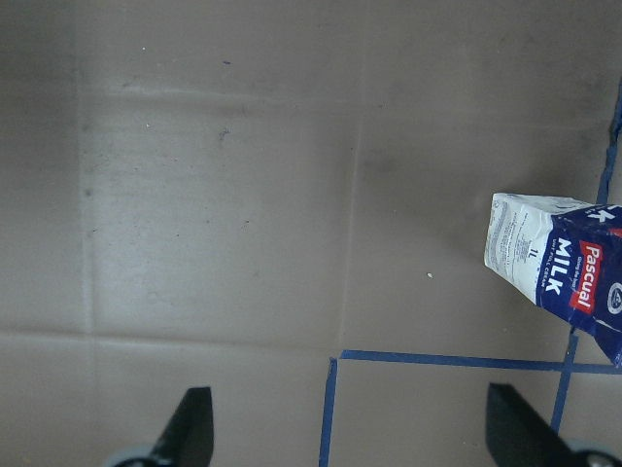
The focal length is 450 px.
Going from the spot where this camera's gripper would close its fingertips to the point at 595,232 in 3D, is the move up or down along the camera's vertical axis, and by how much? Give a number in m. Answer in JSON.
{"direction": "up", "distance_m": 0.060}

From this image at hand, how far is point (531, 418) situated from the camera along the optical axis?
121 millimetres

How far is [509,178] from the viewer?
41.5 centimetres

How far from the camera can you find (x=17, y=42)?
0.388 metres

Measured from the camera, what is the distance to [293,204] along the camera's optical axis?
420 mm

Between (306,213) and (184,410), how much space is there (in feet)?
0.991

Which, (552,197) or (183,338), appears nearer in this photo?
(552,197)

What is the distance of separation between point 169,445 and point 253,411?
1.242 ft

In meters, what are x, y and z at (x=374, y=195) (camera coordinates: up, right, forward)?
(0.037, 0.058, 0.418)

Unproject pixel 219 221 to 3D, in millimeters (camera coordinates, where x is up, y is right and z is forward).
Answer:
(13, -87, 423)

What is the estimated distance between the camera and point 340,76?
39.5 centimetres

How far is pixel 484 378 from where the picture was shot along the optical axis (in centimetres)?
45.9

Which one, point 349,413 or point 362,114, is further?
point 349,413

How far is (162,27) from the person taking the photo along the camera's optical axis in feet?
1.264

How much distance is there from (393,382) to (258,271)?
17.9 cm

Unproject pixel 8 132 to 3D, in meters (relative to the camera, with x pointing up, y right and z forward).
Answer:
(0.092, -0.274, 0.405)

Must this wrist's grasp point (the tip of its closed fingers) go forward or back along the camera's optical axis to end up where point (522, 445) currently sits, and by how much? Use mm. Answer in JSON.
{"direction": "back", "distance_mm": 41}

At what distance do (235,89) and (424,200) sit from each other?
198mm

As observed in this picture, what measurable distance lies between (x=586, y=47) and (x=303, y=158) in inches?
10.38

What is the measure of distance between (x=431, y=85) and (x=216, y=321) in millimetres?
299

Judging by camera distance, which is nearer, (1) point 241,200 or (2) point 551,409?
(1) point 241,200

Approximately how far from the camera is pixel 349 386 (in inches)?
18.15

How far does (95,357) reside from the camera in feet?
1.487

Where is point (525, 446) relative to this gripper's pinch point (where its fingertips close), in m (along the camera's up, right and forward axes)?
(0.003, 0.044, -0.043)

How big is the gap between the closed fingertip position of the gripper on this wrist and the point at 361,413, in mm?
335
